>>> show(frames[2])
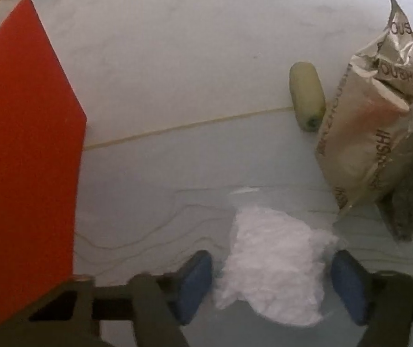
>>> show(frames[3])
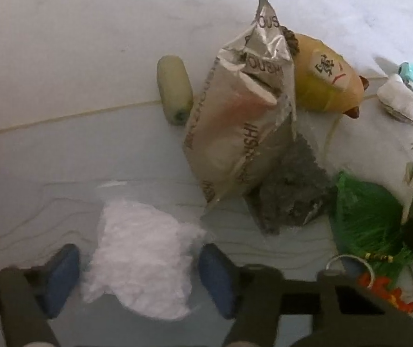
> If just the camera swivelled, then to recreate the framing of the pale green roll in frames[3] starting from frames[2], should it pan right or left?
Right.
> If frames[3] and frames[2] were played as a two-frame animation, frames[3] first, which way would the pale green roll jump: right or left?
Right.
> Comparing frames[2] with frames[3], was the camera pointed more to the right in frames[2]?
No.
